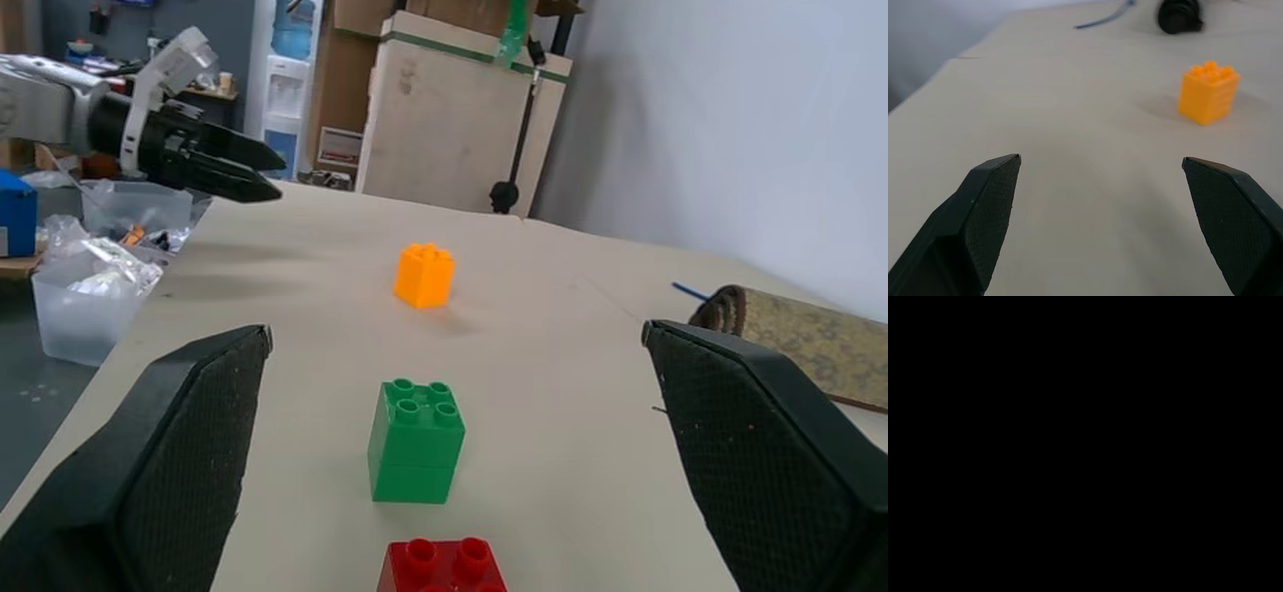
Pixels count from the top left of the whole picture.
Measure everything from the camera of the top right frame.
the yellow-orange cube near column 1207, row 92 physical width	0.042 m
